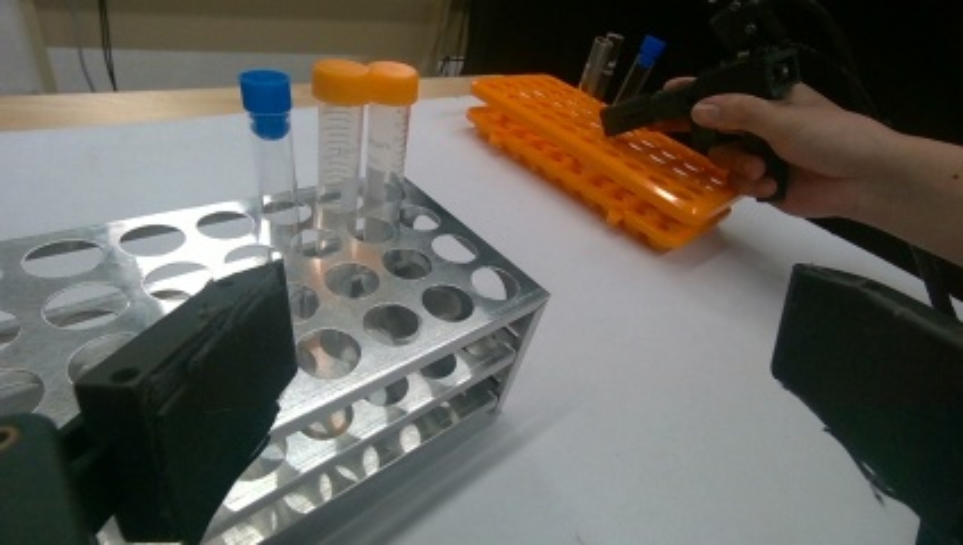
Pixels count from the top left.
Query: After a top-bottom mirror of this image, would the blue cap at (266,85) sit in the left or right half? Return JSON.
Result: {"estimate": "left"}
Query: If the goal is to get the orange rack at (639,178) farther from the photo's vertical midline, should I tap its right or left side? Return JSON.
Result: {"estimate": "left"}
